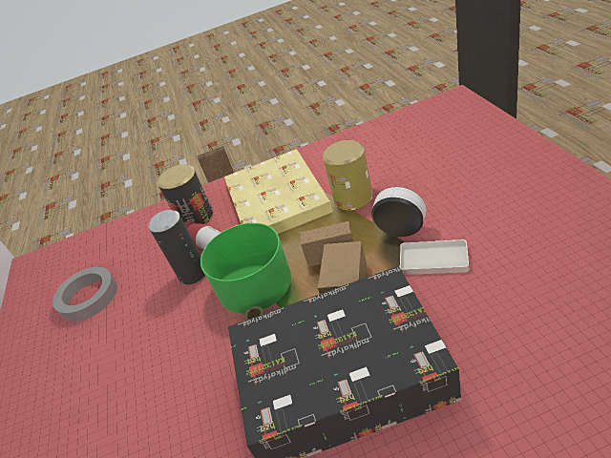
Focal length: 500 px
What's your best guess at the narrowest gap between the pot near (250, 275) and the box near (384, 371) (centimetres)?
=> 7
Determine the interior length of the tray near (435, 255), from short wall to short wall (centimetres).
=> 10
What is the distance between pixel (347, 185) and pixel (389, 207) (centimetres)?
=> 11
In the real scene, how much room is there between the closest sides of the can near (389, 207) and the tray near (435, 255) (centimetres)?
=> 2
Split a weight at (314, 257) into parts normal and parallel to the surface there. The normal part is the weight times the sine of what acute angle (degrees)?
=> 0
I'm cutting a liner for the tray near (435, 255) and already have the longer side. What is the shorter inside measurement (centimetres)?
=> 6
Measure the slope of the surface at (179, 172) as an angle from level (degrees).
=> 0
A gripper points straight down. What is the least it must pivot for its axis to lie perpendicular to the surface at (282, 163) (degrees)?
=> 0
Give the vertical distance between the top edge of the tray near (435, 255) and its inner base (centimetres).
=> 1
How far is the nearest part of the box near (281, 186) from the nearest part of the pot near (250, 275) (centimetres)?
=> 4
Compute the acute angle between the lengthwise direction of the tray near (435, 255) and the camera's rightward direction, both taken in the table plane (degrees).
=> 10
